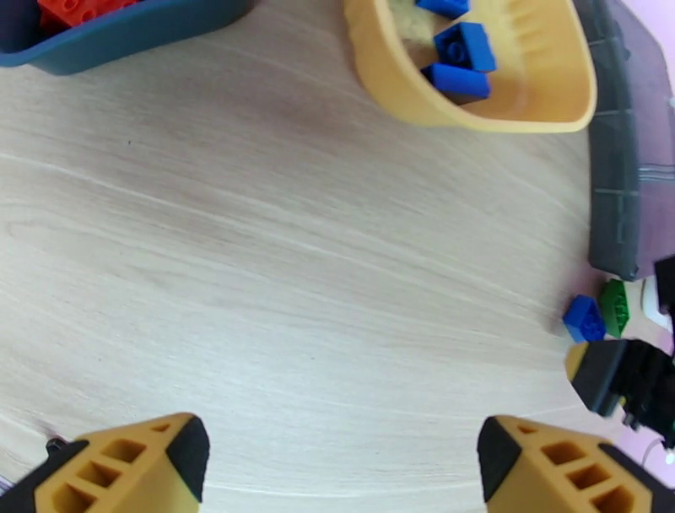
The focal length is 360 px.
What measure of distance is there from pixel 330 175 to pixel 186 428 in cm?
14.6

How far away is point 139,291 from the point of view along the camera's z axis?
166mm

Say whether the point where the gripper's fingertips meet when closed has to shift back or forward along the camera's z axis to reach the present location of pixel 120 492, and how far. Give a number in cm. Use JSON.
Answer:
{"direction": "back", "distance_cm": 4.5}

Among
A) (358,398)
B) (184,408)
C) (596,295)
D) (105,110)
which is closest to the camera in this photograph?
(105,110)

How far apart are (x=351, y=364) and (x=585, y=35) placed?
365 millimetres

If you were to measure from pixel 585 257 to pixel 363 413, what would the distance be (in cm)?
24.5

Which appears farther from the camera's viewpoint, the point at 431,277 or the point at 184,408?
the point at 431,277

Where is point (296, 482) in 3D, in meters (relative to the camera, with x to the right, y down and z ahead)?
(-0.031, 0.156, 0.216)

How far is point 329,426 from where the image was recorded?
0.215m

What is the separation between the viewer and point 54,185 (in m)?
0.139

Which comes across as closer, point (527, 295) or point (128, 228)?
point (128, 228)

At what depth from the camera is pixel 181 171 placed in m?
0.163

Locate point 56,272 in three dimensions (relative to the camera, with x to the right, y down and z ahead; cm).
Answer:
(-15.8, 0.5, 14.7)

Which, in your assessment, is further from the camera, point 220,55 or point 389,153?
point 389,153

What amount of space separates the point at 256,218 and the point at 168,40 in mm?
110

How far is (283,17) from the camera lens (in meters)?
0.161

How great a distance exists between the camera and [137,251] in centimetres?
16.2

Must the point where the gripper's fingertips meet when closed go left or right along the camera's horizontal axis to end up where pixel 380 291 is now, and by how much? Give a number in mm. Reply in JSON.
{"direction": "right", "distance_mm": 22}

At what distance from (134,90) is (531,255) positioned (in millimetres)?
289

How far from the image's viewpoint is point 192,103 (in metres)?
0.157

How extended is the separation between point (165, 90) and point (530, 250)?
0.878ft

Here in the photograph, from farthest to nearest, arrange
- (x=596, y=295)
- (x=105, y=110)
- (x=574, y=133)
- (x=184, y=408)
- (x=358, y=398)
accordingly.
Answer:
(x=596, y=295) > (x=574, y=133) > (x=358, y=398) > (x=184, y=408) > (x=105, y=110)

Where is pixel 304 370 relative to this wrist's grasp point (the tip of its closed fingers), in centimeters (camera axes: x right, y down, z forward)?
(-2.4, 1.4, 11.2)

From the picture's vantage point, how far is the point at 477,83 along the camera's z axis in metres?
0.166

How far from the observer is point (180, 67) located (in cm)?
15.1

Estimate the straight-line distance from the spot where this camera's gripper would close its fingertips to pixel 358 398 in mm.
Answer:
133

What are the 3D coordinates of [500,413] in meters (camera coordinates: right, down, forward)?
(0.142, 0.131, 0.268)
